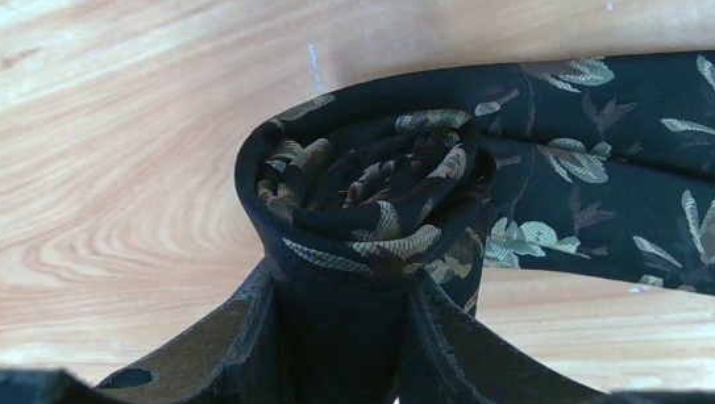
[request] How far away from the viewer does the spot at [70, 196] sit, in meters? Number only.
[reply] 0.24
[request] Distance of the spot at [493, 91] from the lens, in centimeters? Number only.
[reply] 17
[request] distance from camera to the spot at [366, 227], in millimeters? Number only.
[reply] 109
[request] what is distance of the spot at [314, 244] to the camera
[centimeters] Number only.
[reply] 11
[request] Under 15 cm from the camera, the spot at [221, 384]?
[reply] Yes
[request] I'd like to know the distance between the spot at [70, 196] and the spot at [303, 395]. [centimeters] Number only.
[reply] 16
